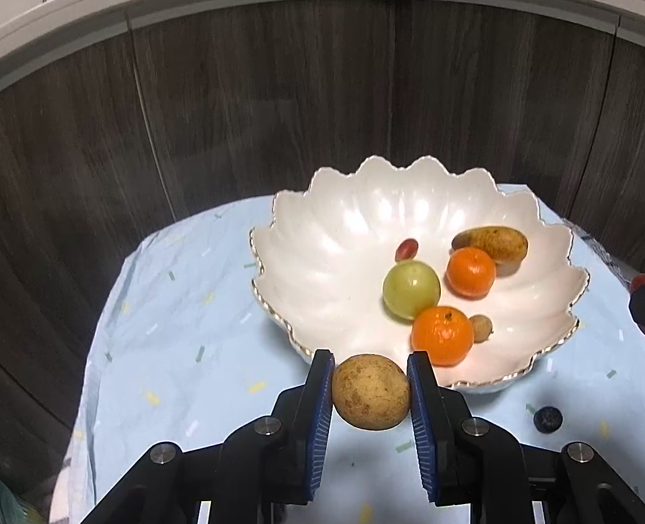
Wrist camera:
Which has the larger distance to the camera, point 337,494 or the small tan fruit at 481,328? The small tan fruit at 481,328 is the farther one.
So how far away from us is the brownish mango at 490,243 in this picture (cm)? Estimated at 29.4 cm.
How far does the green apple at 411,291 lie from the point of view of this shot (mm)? Around 267 mm.
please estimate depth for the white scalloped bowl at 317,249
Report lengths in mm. Roughly 351 mm from the viewpoint.
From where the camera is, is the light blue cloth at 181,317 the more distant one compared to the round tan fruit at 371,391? yes
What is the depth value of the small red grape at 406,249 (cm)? Looks like 33.8 cm.
